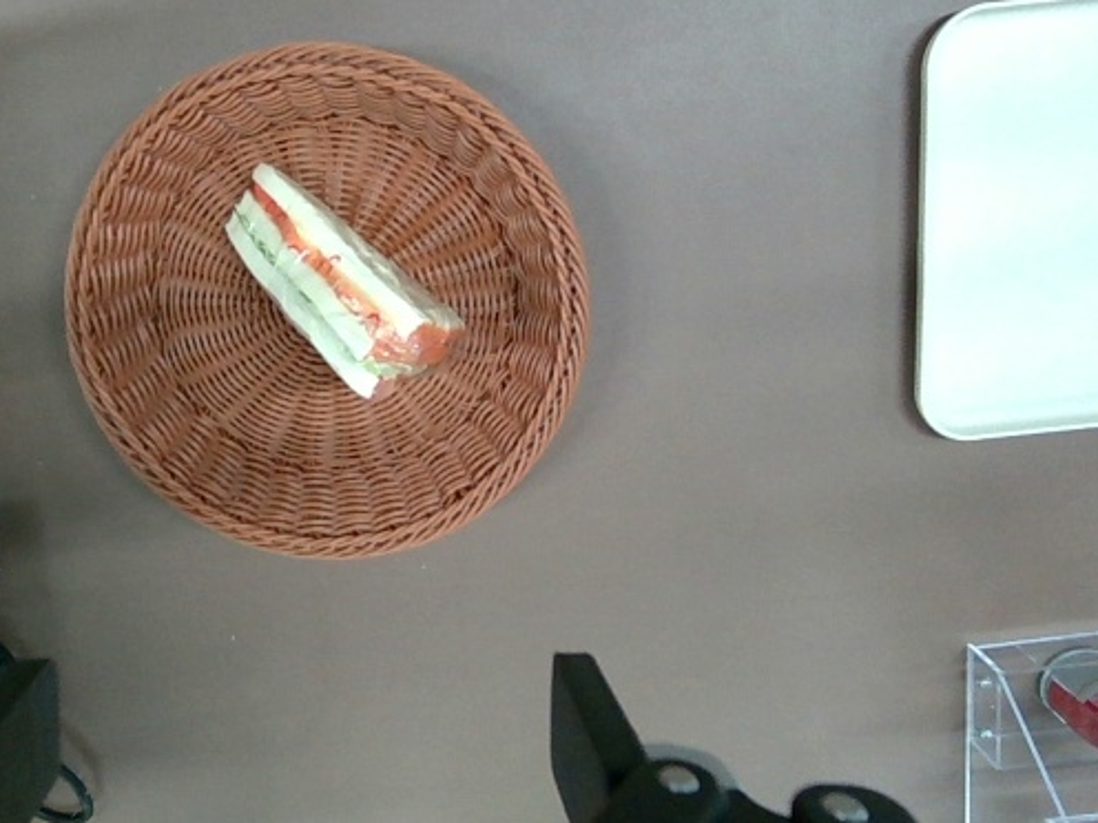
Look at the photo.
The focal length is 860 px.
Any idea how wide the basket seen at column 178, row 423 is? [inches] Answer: around 11.5in
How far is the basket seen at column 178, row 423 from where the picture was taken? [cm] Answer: around 52.5cm
